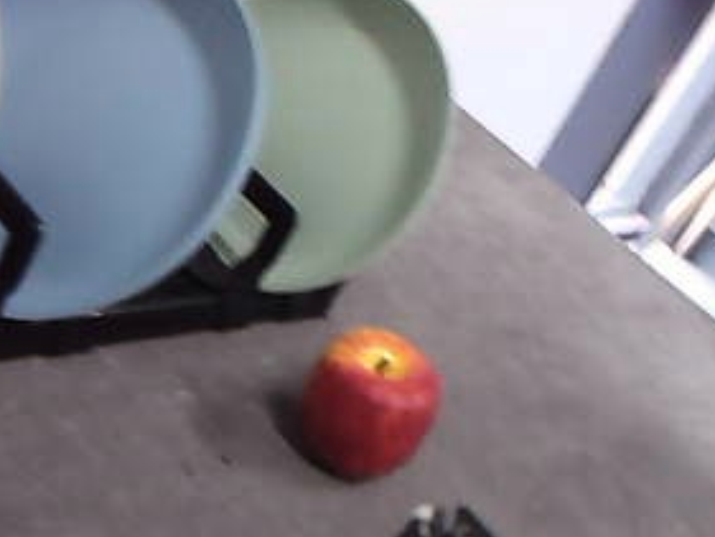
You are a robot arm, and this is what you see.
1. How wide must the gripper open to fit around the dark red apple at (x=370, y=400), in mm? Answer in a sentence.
The true width of the dark red apple at (x=370, y=400) is 66 millimeters.
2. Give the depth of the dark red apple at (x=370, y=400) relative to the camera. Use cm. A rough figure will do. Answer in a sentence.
From the lens, the dark red apple at (x=370, y=400) is about 57 centimeters away.
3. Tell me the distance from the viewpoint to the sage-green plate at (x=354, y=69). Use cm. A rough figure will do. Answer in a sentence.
The camera is separated from the sage-green plate at (x=354, y=69) by 70 centimeters.
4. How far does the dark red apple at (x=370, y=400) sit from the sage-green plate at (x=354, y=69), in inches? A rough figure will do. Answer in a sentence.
The vector from the sage-green plate at (x=354, y=69) to the dark red apple at (x=370, y=400) has a length of 9 inches.
